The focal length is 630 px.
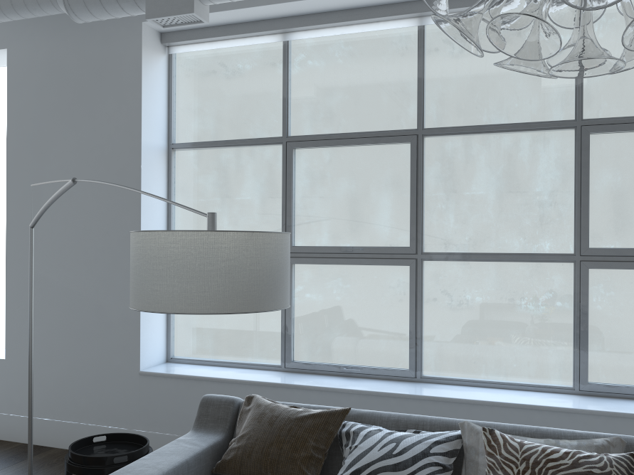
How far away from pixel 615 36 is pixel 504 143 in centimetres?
544

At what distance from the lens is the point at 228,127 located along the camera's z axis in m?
17.1

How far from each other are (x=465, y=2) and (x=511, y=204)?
1744cm

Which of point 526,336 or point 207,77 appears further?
point 526,336

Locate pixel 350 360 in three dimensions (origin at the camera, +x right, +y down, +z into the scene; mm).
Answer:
(962, 3556, 18130)

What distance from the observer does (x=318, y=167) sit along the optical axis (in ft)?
60.8

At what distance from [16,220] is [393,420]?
3221 mm

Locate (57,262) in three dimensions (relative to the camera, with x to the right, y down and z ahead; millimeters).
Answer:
(-1833, 174, 4438)

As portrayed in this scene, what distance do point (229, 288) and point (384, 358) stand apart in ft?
58.1

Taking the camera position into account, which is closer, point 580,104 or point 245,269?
point 245,269

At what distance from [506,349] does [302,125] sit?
9.55 meters

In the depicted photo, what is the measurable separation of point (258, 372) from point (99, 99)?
7.08 ft

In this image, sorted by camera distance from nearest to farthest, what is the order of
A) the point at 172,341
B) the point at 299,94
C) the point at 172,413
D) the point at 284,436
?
the point at 284,436, the point at 172,413, the point at 172,341, the point at 299,94

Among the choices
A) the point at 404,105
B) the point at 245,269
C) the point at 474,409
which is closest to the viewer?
the point at 245,269

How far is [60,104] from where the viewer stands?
4450mm

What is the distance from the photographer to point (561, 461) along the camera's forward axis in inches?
88.7

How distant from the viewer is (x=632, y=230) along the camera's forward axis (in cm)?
2077

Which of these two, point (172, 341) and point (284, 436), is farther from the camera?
point (172, 341)

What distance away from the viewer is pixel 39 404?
4.47 meters

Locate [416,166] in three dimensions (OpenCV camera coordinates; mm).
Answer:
(620, -445, 3947)

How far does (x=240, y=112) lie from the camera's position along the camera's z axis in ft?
56.7

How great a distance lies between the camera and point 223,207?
51.9 feet

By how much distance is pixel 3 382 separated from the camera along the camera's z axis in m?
4.58
